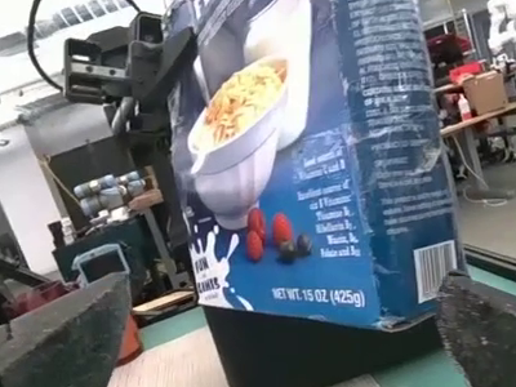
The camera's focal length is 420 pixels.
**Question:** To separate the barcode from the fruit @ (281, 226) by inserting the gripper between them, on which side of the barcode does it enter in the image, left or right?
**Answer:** left

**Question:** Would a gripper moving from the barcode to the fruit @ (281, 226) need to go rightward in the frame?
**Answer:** no

